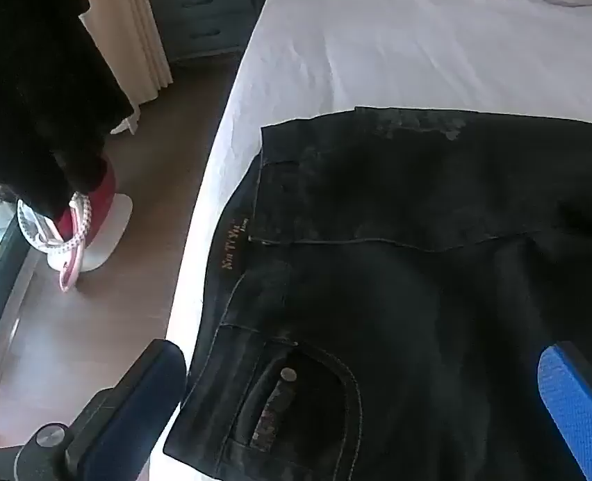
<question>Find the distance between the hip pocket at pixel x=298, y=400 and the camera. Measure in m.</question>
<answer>0.272 metres</answer>
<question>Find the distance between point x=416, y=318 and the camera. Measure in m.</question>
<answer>0.301 metres</answer>
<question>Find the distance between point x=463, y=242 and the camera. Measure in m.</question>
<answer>0.341 metres</answer>
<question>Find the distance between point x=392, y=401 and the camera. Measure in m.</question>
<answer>0.262 metres</answer>
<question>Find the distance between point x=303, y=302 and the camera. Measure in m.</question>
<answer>0.328 metres</answer>
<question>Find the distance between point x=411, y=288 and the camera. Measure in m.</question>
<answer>0.320 metres</answer>
